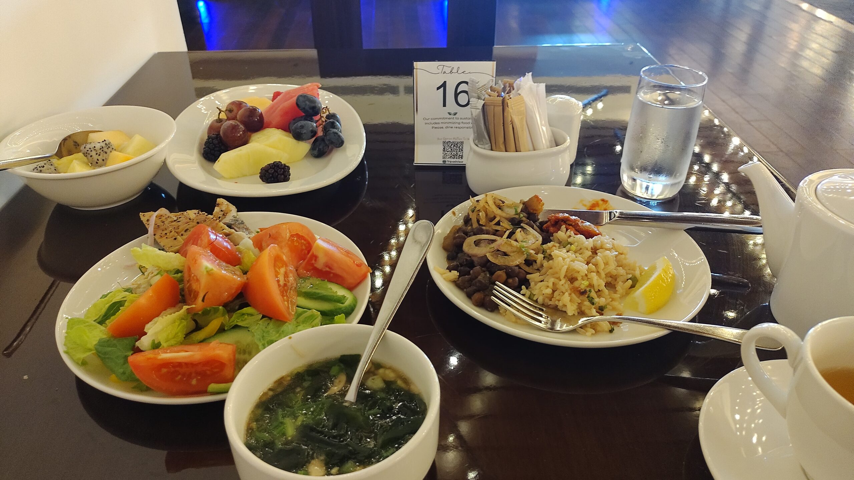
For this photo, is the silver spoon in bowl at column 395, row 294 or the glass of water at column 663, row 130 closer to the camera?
The silver spoon in bowl is in front.
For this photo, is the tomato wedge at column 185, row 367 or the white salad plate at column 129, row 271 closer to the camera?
The tomato wedge is in front.
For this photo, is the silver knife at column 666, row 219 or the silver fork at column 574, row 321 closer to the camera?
The silver fork is in front.
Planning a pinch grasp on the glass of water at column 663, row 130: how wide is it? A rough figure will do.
My estimate is 6 centimeters.
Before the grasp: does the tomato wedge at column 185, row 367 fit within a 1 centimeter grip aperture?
No
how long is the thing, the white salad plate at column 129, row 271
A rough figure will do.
It comes to about 20 centimeters.
